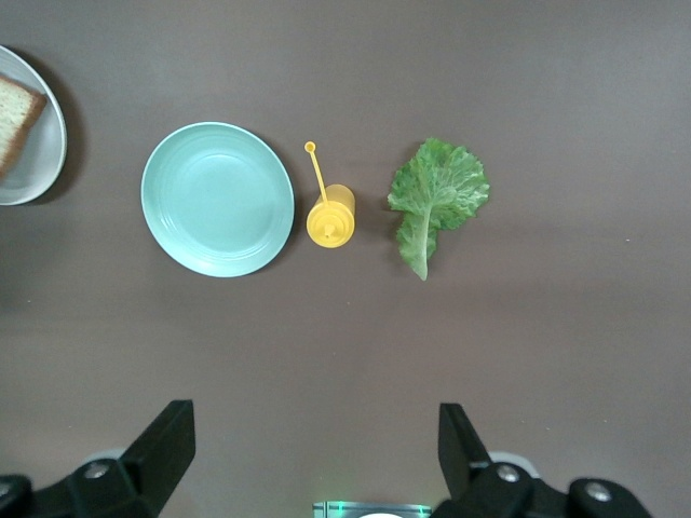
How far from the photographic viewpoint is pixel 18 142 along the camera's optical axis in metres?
0.528

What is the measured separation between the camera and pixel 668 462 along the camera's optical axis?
0.639 metres

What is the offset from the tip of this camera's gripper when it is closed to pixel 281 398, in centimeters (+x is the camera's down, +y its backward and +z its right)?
(15.2, -47.7, -9.2)

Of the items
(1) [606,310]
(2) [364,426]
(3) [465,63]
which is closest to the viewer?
(3) [465,63]

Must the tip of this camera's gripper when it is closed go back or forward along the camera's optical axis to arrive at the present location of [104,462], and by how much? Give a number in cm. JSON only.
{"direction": "back", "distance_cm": 5.4}

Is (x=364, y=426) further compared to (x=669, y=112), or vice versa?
(x=364, y=426)

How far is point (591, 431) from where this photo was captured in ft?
2.067

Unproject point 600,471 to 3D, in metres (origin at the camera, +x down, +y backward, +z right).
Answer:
(0.330, -0.649, 0.397)

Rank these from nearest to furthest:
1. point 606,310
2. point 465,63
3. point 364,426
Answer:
point 465,63 → point 606,310 → point 364,426

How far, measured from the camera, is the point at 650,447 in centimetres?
63.3

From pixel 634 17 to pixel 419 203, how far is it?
31.8 cm

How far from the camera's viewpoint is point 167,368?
63.5 centimetres

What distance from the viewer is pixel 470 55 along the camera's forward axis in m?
0.493

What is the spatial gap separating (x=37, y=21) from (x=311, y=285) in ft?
1.542

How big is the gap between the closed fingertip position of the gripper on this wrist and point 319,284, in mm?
423

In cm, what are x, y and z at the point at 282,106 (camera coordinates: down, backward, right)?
(-19.3, -51.9, -8.2)

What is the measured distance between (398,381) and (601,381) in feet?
0.972

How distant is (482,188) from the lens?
0.529 m

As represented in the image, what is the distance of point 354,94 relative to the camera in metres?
0.511

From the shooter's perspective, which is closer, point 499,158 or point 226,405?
point 499,158

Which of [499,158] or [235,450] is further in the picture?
[235,450]

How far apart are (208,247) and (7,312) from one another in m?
0.340

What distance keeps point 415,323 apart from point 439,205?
17.4 centimetres

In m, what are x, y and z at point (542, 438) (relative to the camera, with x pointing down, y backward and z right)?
(0.274, -0.638, 0.299)

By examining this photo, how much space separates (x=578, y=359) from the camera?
598mm

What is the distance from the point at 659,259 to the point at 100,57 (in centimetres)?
76.5

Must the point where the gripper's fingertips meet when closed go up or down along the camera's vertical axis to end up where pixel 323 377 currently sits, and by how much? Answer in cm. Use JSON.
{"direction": "down", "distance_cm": 11.5}
